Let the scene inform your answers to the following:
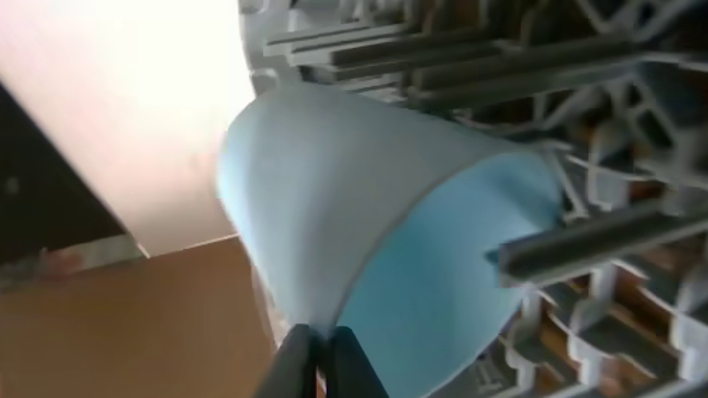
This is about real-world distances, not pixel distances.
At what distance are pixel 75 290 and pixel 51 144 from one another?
2.145ft

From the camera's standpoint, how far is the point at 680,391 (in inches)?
6.62

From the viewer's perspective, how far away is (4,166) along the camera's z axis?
49.93 inches

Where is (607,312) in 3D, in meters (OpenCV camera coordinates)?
(0.102, 0.046, 0.195)

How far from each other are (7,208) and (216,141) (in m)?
0.887

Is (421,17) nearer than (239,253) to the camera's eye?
Yes

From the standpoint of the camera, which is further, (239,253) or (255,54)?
(239,253)

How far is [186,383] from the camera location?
113.8cm

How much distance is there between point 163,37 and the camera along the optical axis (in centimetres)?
53.5

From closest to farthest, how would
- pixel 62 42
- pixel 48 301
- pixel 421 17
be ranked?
pixel 421 17, pixel 62 42, pixel 48 301

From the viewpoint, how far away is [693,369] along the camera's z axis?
16.4cm

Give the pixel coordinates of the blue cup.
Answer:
(403, 238)

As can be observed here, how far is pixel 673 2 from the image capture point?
0.137 meters

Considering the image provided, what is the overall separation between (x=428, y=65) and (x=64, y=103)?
0.573 meters

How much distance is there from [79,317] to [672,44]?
1338 mm

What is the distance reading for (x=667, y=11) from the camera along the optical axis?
0.140m

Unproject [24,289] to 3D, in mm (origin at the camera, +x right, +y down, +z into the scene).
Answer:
(-872, 241, 1141)

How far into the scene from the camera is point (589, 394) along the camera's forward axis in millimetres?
216
